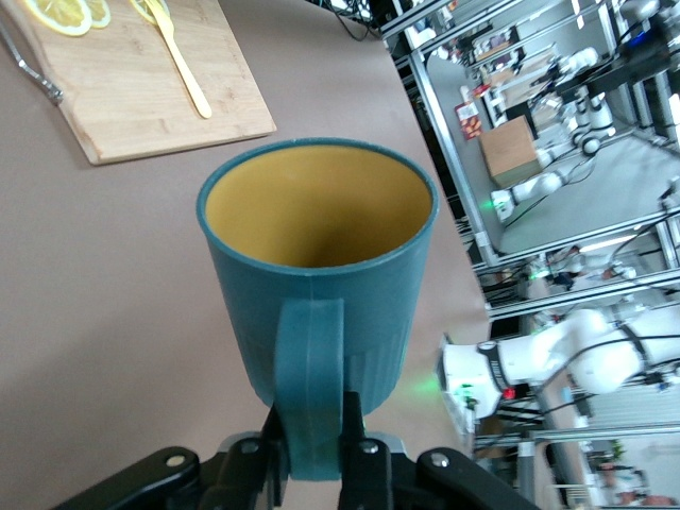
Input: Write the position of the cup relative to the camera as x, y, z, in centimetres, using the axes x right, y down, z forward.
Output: (-1.1, -1.5, 17.6)
